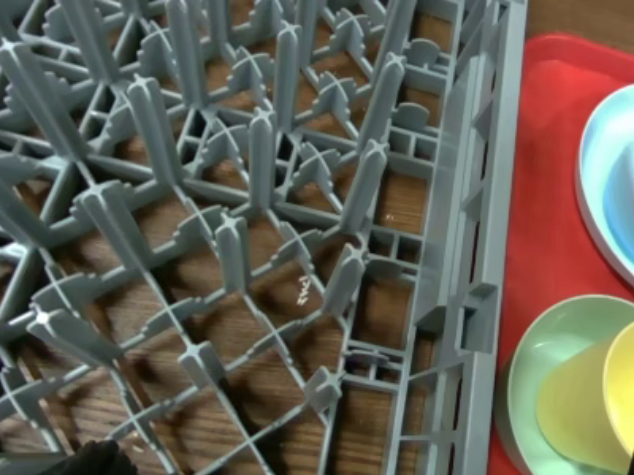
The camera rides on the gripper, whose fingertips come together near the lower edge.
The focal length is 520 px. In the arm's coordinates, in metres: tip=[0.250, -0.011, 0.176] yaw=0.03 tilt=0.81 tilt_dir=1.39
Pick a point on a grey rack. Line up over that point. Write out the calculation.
Grey rack: at (16, 76)
Going straight down, the gripper lands at: (304, 463)
Gap right in the image ~ -0.136 m
Gap up in the image ~ 0.156 m
Image right, in the arm's axes = (cos(yaw), sin(yaw)) = (cos(0.03), sin(0.03)) = (1.000, 0.030)
Image up, in the arm's axes = (-sin(yaw), cos(yaw)) = (-0.030, 1.000)
Move = gap right * image right + gap up * image up = -0.136 * (1.000, 0.030) + 0.156 * (-0.030, 1.000) = (-0.141, 0.152) m
Target = tip + move = (0.250, -0.011) + (-0.141, 0.152) = (0.109, 0.141) m
Distance to move = sqrt((-0.141)**2 + 0.152**2) = 0.207 m
Lined up already (within 0.02 m)? 0.207 >= 0.02, so no
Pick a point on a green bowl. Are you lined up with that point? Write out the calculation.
Green bowl: at (590, 317)
Going straight down, the gripper lands at: (304, 463)
Gap right in the image ~ 0.159 m
Gap up in the image ~ 0.081 m
Image right, in the arm's axes = (cos(yaw), sin(yaw)) = (cos(0.03), sin(0.03)) = (1.000, 0.030)
Image up, in the arm's axes = (-sin(yaw), cos(yaw)) = (-0.030, 1.000)
Move = gap right * image right + gap up * image up = 0.159 * (1.000, 0.030) + 0.081 * (-0.030, 1.000) = (0.157, 0.086) m
Target = tip + move = (0.250, -0.011) + (0.157, 0.086) = (0.407, 0.075) m
Distance to move = sqrt(0.157**2 + 0.086**2) = 0.179 m
Lined up (within 0.02 m)? 0.179 >= 0.02, so no
